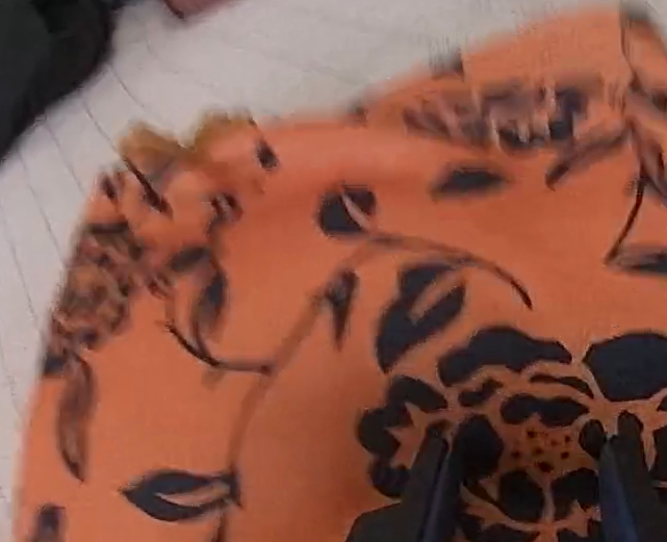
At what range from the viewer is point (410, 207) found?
0.529 ft

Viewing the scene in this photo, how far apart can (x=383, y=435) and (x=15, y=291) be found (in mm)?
328

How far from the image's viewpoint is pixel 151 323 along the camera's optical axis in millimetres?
186

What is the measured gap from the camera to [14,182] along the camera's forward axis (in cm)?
46.4

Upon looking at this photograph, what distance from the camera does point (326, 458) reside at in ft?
0.460

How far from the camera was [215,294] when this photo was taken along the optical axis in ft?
0.584

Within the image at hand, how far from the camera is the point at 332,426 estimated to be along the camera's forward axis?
0.467ft

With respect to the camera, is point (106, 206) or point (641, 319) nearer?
point (641, 319)

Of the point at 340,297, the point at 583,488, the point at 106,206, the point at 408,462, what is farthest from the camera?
the point at 106,206

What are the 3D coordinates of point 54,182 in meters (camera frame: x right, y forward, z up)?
(-0.203, 0.424, 0.061)

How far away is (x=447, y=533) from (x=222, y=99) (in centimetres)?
30.2

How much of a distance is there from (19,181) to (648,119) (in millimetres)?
457

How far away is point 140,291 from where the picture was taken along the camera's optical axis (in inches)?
7.80

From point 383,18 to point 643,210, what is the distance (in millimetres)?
220

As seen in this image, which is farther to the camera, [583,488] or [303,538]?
[303,538]

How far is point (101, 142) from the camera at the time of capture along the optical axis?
418mm

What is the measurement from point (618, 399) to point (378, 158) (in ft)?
0.330

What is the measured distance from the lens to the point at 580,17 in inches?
7.22

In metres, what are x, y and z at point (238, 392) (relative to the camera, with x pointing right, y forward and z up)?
(-0.025, 0.159, -0.030)

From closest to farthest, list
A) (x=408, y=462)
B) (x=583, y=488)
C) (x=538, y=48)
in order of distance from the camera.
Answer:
(x=583, y=488)
(x=408, y=462)
(x=538, y=48)

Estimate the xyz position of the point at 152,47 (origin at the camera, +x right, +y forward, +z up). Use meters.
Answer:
(-0.151, 0.472, 0.171)

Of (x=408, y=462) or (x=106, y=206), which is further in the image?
(x=106, y=206)

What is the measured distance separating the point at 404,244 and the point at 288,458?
5.7cm
